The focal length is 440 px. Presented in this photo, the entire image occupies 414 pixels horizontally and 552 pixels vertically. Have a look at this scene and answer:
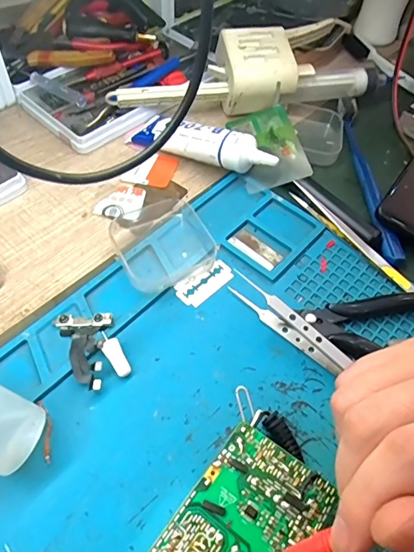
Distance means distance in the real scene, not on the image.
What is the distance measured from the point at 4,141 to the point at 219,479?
1.072 feet

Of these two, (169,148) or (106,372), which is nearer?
(106,372)

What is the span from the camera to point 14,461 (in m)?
0.213

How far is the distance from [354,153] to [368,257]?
0.119m

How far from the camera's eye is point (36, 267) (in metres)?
0.307

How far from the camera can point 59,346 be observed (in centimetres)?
26.6

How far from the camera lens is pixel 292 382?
26.5 cm

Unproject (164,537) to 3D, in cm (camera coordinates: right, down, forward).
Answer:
(-1.9, 11.5, 19.4)

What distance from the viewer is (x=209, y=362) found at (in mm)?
269

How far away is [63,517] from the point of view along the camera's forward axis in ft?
0.712

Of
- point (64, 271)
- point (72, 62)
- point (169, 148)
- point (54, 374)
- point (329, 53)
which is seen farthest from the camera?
point (329, 53)

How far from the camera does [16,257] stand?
0.311 meters

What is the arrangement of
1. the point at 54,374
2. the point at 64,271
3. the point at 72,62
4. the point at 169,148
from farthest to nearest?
the point at 72,62, the point at 169,148, the point at 64,271, the point at 54,374

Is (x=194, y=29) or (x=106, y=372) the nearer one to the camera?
(x=106, y=372)

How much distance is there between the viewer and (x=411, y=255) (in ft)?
1.074

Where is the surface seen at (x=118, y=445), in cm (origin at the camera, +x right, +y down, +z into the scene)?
(-4.8, 9.2, 23.9)

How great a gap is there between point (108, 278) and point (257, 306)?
101 millimetres

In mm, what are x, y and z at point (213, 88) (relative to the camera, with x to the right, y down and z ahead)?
(6, -168, 395)

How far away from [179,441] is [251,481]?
0.164 feet

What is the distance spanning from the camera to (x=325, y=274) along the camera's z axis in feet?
1.029

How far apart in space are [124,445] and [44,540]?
0.055m

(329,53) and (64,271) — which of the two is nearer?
(64,271)

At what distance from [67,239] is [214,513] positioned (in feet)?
0.693
